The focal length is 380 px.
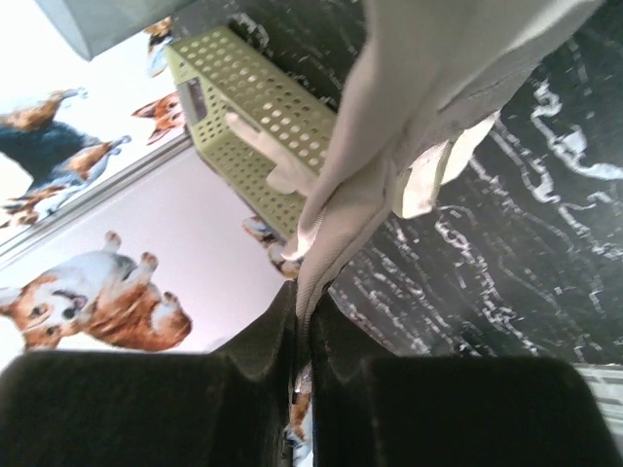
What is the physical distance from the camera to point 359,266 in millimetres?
652

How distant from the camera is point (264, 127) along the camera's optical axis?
403mm

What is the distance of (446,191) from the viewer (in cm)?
37.4

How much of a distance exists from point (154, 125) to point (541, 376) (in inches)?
37.94

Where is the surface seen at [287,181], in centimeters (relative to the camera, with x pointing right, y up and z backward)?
(-3.7, 8.5, -57.6)

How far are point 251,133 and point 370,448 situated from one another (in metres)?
0.57

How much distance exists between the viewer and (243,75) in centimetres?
44.0

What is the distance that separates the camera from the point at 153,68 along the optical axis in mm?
722

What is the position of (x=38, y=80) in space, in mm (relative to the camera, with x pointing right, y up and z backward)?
(-416, 240, -574)

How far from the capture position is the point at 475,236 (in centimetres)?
38.5

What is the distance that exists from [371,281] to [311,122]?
0.33 m

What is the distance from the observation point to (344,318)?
0.10 m

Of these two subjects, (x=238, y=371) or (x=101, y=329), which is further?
(x=101, y=329)

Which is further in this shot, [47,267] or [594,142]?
[47,267]

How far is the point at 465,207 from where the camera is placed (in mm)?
369

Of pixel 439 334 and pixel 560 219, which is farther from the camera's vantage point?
pixel 439 334

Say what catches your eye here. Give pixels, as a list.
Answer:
- glove [408,127]

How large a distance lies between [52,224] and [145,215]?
0.20 m
